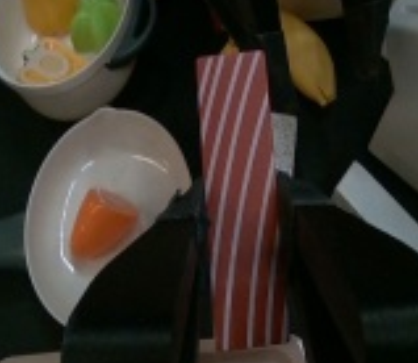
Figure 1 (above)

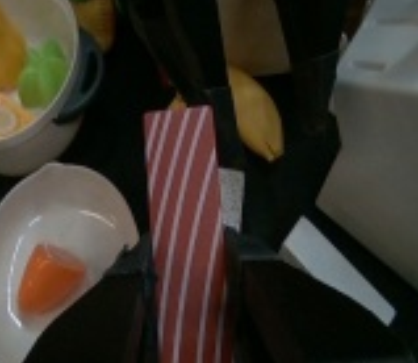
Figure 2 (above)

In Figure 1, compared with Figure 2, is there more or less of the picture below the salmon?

more

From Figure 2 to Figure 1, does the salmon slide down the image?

no

